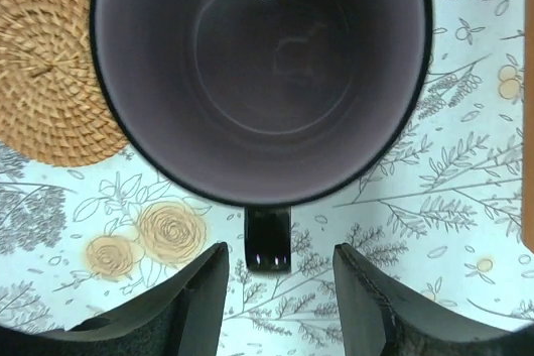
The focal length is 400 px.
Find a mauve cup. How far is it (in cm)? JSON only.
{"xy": [262, 77], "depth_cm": 18.1}
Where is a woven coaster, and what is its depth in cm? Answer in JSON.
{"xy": [27, 82], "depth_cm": 19.0}
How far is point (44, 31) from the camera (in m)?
0.182
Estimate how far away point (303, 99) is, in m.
0.182
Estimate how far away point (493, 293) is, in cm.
23.1
